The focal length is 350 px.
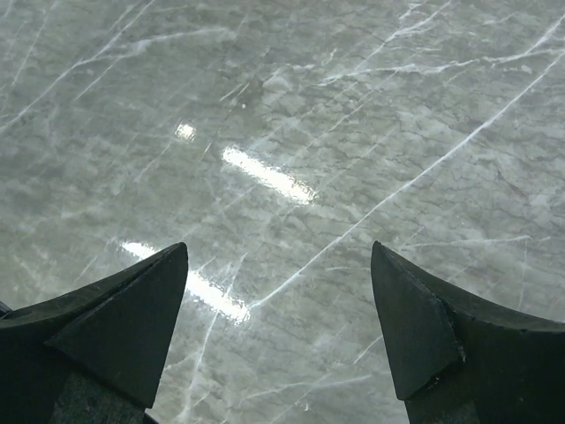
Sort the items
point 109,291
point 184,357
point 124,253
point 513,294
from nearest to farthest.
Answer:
point 109,291 < point 513,294 < point 184,357 < point 124,253

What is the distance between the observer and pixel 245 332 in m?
0.270

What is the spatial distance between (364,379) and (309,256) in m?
0.098

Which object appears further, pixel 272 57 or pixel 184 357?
pixel 272 57

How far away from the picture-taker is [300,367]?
26.0cm

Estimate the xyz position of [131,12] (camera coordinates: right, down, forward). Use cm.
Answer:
(-15.3, -19.0, 33.1)

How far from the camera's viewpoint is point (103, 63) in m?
0.327

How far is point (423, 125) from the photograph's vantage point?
0.909 feet

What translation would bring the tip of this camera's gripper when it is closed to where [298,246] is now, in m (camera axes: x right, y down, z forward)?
(0.013, 0.010, 0.126)

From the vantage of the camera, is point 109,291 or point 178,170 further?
point 178,170

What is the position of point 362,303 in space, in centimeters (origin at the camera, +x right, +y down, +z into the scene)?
(5.5, 7.0, 26.2)

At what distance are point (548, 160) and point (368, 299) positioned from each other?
0.567ft

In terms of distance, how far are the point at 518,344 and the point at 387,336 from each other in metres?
0.075

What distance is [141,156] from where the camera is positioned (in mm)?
306

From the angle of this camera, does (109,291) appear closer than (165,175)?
Yes

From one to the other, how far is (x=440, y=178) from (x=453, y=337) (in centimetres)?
22.0

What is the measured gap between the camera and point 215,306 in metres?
0.276

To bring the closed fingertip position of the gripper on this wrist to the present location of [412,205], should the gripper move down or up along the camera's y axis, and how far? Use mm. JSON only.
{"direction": "up", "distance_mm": 22}

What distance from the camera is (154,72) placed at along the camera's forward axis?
1.042 feet

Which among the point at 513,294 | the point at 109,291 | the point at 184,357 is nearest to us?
the point at 109,291

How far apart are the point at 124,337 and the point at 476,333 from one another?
0.281 ft

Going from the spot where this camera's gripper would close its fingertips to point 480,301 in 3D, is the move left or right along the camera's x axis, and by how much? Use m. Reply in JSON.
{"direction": "right", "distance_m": 0.053}

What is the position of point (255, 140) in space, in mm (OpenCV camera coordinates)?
(-28, -59, 294)

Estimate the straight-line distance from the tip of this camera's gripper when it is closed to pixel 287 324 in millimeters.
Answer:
137

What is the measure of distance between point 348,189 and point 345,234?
36mm

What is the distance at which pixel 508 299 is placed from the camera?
24.9cm

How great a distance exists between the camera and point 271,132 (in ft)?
0.961
